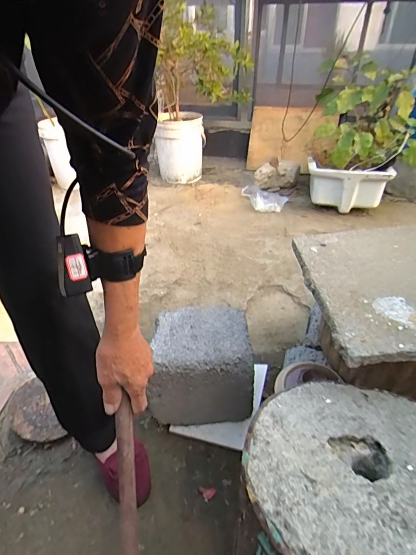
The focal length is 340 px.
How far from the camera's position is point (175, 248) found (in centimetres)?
141.4

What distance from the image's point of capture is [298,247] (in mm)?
662

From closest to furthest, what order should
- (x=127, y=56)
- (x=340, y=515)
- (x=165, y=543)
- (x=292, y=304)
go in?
(x=127, y=56), (x=340, y=515), (x=165, y=543), (x=292, y=304)

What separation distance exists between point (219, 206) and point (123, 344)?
1403 millimetres

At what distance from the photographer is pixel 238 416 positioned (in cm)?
76.9

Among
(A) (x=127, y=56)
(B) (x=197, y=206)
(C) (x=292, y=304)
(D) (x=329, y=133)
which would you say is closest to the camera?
(A) (x=127, y=56)

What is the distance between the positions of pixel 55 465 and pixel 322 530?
0.59m

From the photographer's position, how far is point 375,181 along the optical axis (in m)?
1.42

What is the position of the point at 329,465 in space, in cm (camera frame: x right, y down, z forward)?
(13.6, 21.1, 38.3)

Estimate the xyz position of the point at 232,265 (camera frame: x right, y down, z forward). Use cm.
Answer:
(9.5, -4.7, 132.1)

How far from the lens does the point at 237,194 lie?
1.82m

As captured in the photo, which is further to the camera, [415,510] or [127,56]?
[415,510]

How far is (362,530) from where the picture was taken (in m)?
0.33

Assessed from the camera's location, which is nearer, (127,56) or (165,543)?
(127,56)

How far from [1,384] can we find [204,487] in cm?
55.7

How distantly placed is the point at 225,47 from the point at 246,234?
0.79 m

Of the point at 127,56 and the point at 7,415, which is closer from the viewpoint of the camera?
the point at 127,56

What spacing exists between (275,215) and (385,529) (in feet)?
4.65

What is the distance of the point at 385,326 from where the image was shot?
1.552 feet

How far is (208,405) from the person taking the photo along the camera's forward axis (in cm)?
73.6

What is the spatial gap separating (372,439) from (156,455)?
47.0 cm

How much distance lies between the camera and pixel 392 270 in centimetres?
60.1

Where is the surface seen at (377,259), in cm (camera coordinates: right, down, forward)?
(31.1, -3.3, 62.6)
